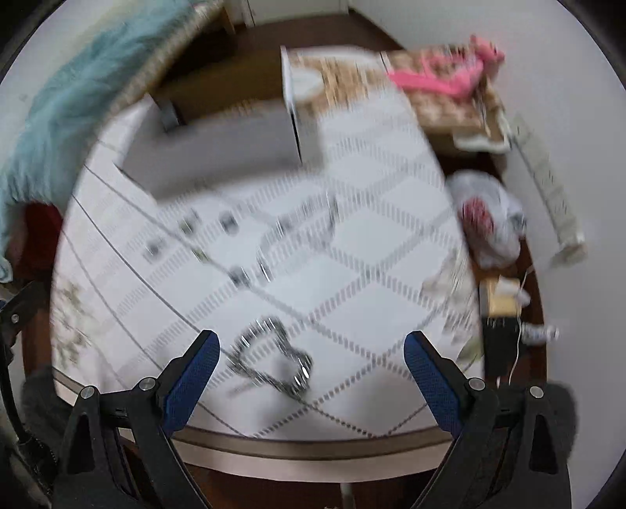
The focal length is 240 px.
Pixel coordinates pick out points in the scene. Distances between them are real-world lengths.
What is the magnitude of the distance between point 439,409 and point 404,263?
13.3cm

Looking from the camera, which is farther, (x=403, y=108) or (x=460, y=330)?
(x=403, y=108)

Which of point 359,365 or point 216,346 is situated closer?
point 216,346

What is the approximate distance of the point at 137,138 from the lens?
0.616 ft

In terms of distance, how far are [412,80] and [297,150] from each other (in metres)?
0.665

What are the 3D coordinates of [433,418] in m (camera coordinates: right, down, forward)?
(0.100, 0.125, 0.151)

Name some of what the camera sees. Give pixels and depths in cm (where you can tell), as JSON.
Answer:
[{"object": "white diamond-patterned tabletop", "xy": [364, 274], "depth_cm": 18.8}, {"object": "blurred silver chain bracelet", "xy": [274, 358]}]

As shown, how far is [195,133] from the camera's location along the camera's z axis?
0.160 m

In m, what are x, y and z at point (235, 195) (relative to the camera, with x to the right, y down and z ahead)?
(-0.073, -0.068, 0.219)

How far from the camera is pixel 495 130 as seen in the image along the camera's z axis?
47.9 centimetres

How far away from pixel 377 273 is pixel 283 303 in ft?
0.256

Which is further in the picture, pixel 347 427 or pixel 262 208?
pixel 262 208

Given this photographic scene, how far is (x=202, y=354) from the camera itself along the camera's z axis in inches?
3.64

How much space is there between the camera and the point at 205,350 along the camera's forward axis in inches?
3.77

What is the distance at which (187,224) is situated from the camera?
21.6cm

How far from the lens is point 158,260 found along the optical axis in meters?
0.210

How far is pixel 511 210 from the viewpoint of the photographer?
45.9cm

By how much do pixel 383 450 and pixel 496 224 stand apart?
0.555m
